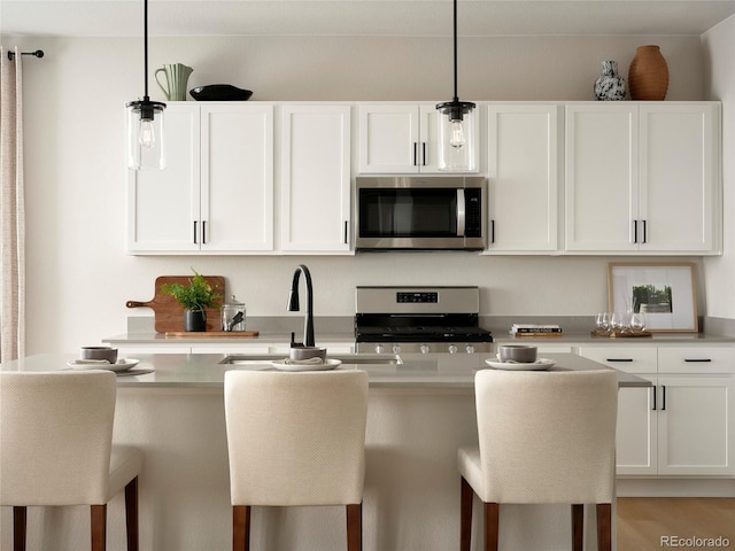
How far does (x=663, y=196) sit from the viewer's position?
4383 mm

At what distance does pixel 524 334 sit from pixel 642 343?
62 cm

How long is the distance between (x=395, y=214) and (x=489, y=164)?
1.96 ft

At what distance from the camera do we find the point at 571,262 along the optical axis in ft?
15.4

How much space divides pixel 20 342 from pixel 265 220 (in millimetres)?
1618

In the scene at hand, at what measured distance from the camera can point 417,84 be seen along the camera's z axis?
15.4 ft

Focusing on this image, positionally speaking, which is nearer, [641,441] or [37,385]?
[37,385]

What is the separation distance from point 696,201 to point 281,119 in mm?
2380

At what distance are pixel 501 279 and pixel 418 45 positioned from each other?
4.94ft

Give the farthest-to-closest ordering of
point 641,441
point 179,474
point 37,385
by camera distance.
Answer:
point 641,441 → point 179,474 → point 37,385

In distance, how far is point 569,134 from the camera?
4.38 metres

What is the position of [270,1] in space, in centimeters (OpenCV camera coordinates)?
(-51, -145, 411)

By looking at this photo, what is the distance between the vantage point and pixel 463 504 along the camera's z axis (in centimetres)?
257

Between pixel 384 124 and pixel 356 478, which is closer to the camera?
pixel 356 478

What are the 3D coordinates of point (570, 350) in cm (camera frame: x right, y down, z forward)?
(109, 40, 416)

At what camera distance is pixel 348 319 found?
4695 millimetres

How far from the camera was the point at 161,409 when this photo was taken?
8.69 ft

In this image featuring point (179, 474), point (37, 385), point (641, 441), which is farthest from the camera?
point (641, 441)

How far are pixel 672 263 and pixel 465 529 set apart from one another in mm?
2759

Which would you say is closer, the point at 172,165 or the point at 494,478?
the point at 494,478

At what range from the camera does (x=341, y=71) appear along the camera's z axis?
468 centimetres

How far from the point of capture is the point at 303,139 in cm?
436

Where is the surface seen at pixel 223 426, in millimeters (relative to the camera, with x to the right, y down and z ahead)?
(-490, 513, 2639)
